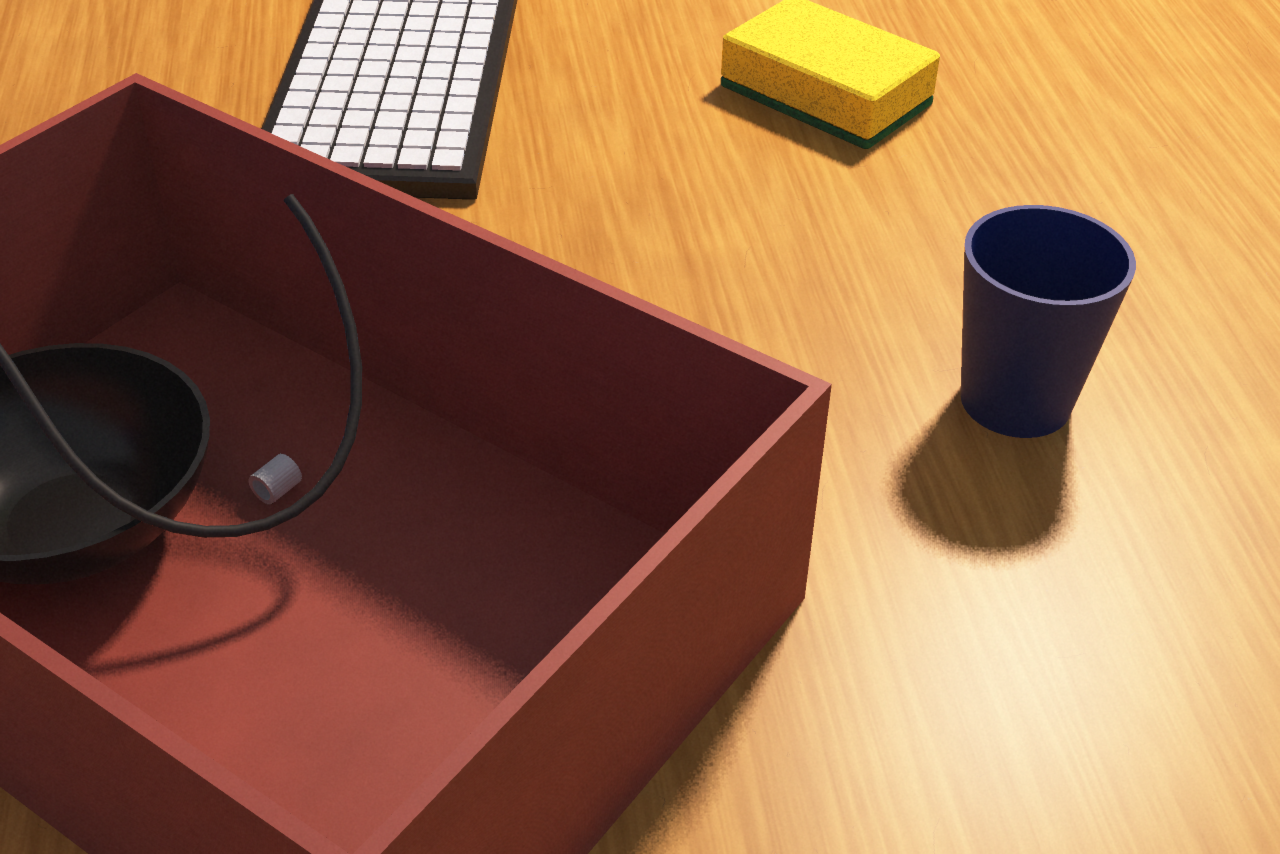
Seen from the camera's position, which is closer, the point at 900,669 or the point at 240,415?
the point at 900,669

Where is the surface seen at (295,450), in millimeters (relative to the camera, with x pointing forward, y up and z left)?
(737, -11, 159)

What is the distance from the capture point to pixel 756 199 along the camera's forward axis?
898 millimetres

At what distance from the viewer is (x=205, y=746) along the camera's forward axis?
0.614 m

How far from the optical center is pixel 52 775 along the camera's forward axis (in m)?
0.553

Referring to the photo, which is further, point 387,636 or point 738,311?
point 738,311

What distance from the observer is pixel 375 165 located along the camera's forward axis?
35.05 inches

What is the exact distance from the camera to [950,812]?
1.969 feet

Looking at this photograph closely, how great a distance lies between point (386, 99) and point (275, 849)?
57.4cm

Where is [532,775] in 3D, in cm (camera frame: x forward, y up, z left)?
(51.3, -11.2, 3.4)

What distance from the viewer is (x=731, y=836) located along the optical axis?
59.1 cm

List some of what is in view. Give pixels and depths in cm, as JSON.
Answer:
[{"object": "bowl", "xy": [115, 436], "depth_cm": 72.4}, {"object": "sponge", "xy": [829, 71], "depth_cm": 93.5}]

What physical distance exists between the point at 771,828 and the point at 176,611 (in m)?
0.261

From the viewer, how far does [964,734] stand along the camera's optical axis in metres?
0.627

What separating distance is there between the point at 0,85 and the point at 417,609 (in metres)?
0.516

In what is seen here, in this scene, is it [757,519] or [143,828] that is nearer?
[143,828]

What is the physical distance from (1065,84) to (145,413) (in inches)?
23.53

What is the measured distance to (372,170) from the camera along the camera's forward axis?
889 millimetres
